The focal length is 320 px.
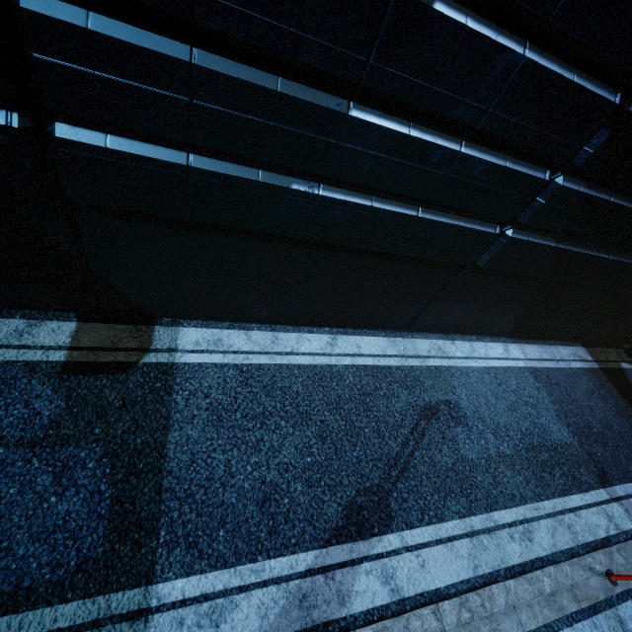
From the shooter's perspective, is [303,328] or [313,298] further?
[303,328]

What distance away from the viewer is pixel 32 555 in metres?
3.34

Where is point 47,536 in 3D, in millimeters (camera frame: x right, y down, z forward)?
(-2936, 2417, 3461)

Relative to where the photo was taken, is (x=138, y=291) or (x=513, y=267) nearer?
(x=138, y=291)

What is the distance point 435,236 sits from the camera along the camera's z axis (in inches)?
190

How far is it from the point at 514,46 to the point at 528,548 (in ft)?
22.7

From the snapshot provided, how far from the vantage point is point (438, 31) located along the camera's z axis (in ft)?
9.27

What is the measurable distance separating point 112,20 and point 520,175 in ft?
15.3

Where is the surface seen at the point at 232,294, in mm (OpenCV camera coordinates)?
(-1419, -361, 5375)

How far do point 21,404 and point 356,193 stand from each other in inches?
203

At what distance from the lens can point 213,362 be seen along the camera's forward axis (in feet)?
17.6

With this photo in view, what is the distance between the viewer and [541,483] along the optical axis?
6023 millimetres

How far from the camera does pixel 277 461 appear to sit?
15.5 feet

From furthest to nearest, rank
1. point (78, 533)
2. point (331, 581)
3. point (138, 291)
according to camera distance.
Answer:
point (138, 291) → point (331, 581) → point (78, 533)

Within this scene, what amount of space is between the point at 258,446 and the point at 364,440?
182cm

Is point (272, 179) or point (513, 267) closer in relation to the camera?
point (272, 179)

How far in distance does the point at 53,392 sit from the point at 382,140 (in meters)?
5.33

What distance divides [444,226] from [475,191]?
1.98 feet

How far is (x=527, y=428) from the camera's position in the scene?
6.79 metres

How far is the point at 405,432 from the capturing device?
5746mm

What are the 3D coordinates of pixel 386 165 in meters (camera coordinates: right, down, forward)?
(0.84, -1.79, 3.76)

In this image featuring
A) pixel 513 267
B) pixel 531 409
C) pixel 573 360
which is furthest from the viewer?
pixel 573 360

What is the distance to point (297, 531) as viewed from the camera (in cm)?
425
